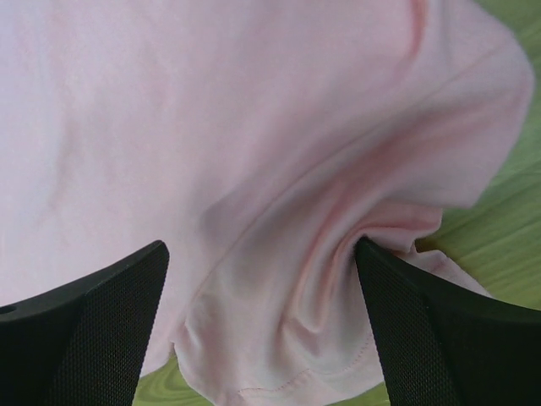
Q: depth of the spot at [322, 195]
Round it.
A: 15 cm
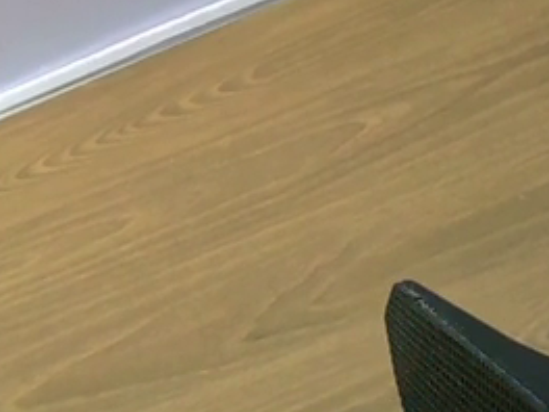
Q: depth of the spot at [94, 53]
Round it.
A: 59 cm
